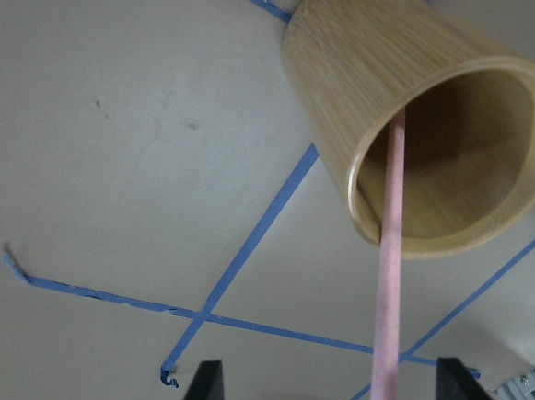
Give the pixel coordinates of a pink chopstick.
column 392, row 276

